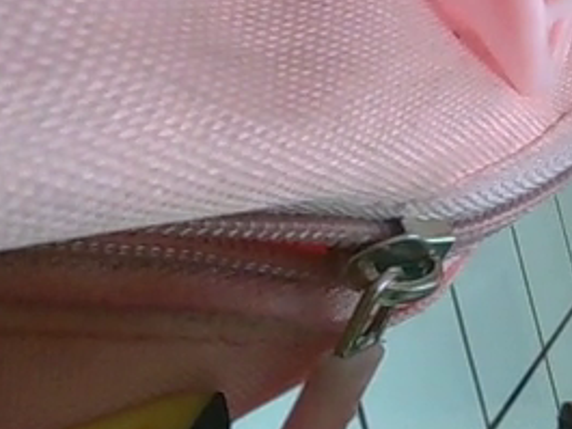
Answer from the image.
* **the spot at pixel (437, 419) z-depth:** 34.0 cm
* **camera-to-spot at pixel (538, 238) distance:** 49.7 cm
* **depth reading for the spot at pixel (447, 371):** 35.6 cm
